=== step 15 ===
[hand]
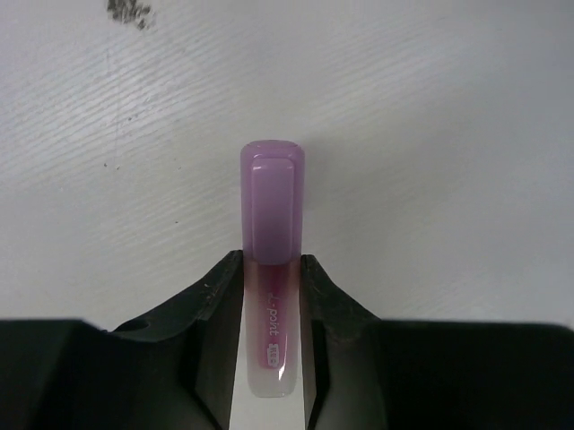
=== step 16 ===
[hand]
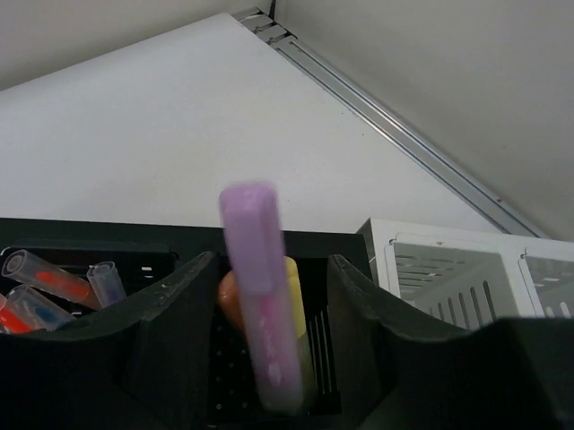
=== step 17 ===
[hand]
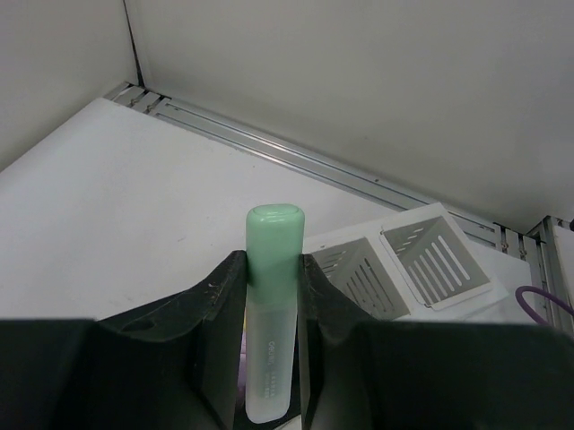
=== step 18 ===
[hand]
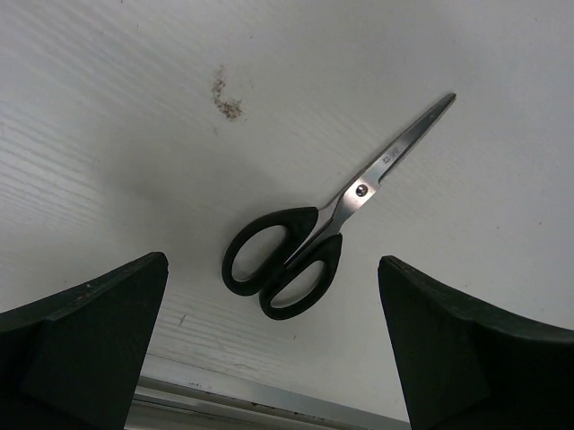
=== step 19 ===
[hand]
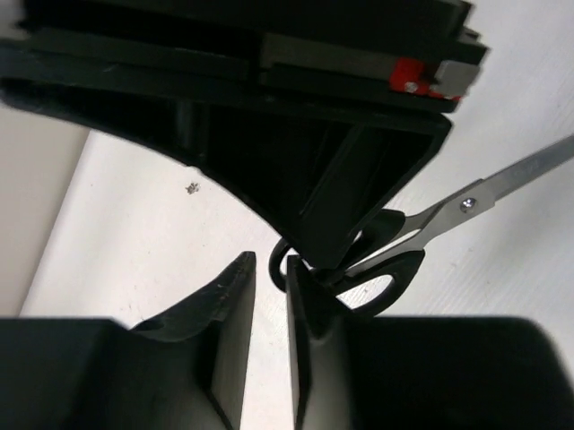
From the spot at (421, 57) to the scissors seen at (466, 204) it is 0.090 m.
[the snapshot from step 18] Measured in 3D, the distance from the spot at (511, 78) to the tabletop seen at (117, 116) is 0.205 m.
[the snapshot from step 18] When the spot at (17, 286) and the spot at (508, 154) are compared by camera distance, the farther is the spot at (508, 154).
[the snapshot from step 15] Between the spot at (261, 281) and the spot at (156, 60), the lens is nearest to the spot at (261, 281).
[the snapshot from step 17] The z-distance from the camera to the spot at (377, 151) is 0.601 m.
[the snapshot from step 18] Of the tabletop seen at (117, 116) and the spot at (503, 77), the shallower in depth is the tabletop seen at (117, 116).
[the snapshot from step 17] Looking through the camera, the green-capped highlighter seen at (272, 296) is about 0.144 m away.
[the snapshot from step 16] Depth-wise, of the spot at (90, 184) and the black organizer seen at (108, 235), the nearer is the black organizer seen at (108, 235).
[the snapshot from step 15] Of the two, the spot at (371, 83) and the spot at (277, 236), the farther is the spot at (371, 83).
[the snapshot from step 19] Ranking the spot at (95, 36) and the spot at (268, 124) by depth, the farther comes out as the spot at (268, 124).
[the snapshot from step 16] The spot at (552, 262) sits 0.229 m from the camera.
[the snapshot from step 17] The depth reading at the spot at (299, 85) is 0.554 m.
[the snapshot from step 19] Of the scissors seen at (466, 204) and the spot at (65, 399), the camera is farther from the scissors seen at (466, 204).
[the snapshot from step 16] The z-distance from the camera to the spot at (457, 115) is 0.487 m.
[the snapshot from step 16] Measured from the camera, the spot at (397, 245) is 0.208 m away.
